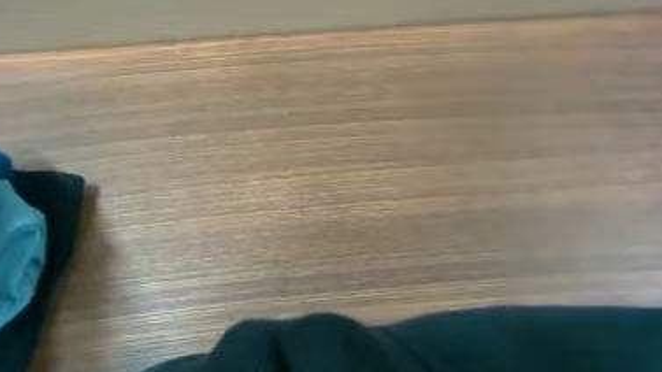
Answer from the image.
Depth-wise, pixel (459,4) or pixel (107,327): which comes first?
pixel (107,327)

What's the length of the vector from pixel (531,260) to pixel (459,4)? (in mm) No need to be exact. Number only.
223

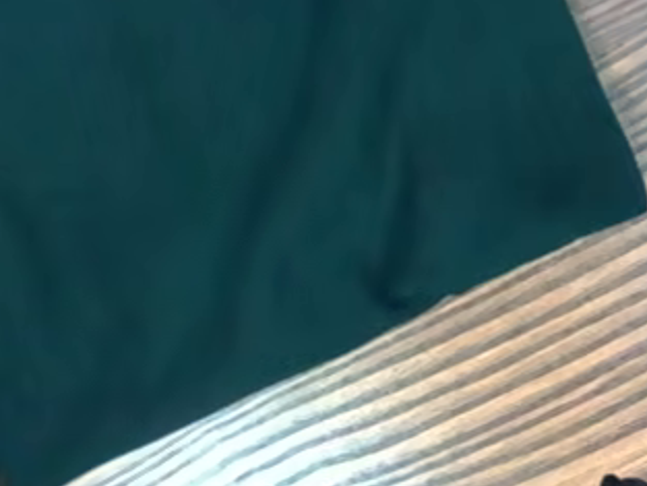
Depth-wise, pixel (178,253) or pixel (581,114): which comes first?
pixel (581,114)

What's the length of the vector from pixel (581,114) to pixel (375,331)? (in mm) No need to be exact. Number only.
92

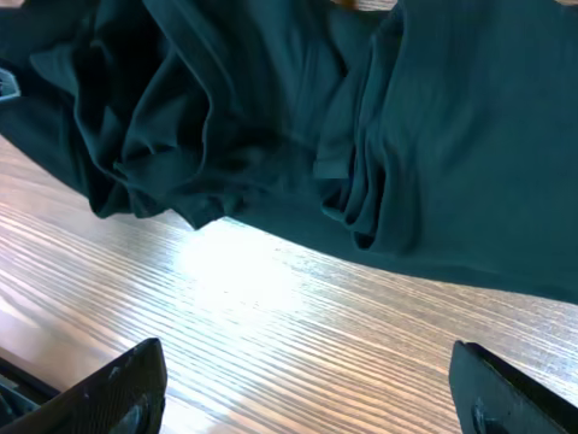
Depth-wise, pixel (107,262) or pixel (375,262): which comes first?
pixel (375,262)

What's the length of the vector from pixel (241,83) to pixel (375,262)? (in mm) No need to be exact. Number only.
136

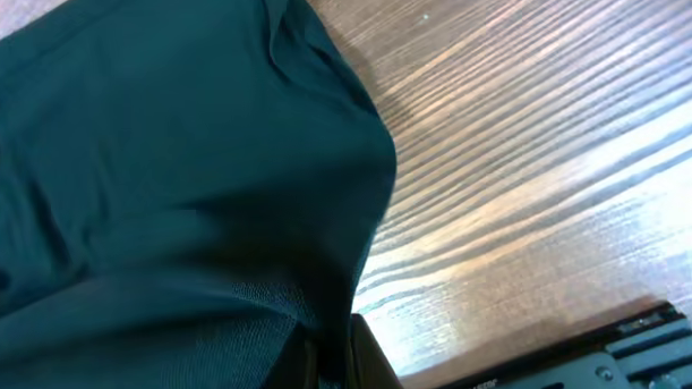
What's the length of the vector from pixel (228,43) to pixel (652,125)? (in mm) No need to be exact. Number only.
294

